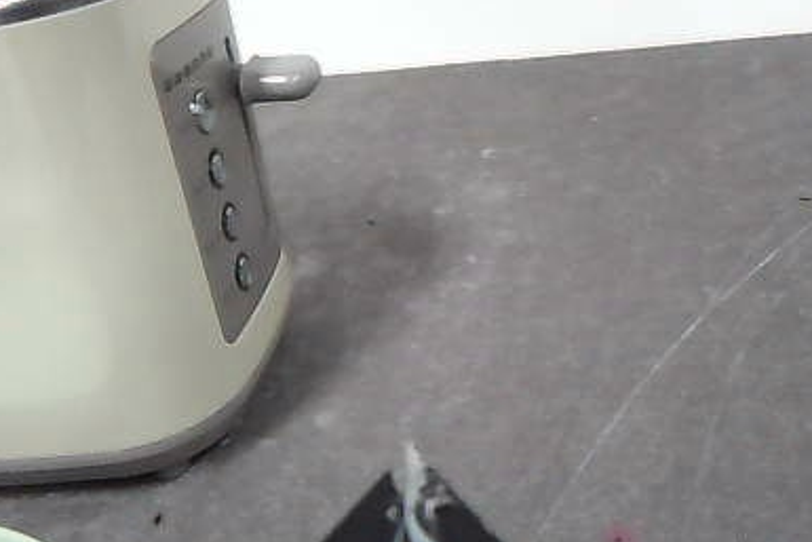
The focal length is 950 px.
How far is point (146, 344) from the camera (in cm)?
32.3
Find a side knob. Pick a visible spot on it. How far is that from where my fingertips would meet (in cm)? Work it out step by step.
Where the fingertips would meet: pixel (410, 494), depth ~ 13.4 cm
Side knob: pixel (279, 74), depth ~ 35.7 cm
Forward = object depth - fingertip depth = 35.7 - 13.4 = 22.3 cm
Right of the fingertips ~ -4.9 cm
Down from the fingertips ~ -11.5 cm
Distance = sqrt(forward**2 + right**2 + down**2) = sqrt(22.3**2 + (-4.9)**2 + (-11.5)**2) = 25.6 cm
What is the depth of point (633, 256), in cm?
46.3
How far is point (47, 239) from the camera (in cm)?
29.6
